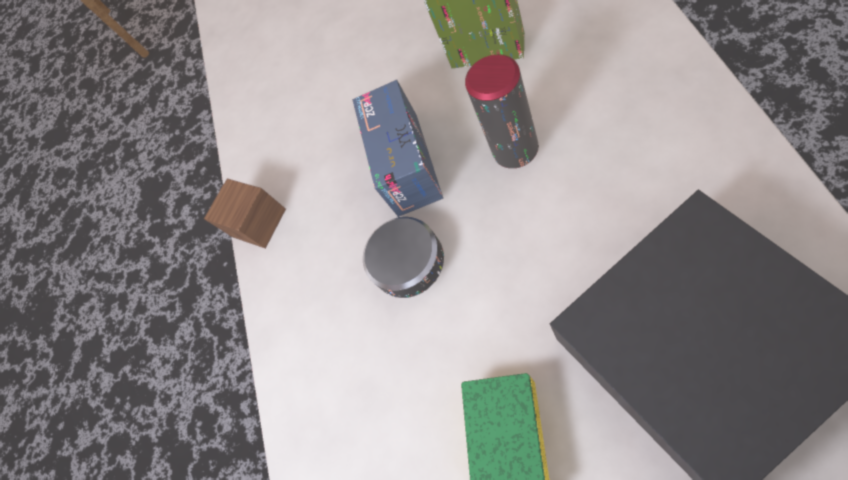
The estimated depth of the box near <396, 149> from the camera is 60.9cm.
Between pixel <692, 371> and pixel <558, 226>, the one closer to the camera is pixel <692, 371>.
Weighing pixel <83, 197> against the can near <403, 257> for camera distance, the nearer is the can near <403, 257>.
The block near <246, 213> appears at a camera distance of 66.0cm.
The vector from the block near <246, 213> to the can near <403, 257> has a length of 20.2cm.
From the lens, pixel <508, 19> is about 63.8cm away.
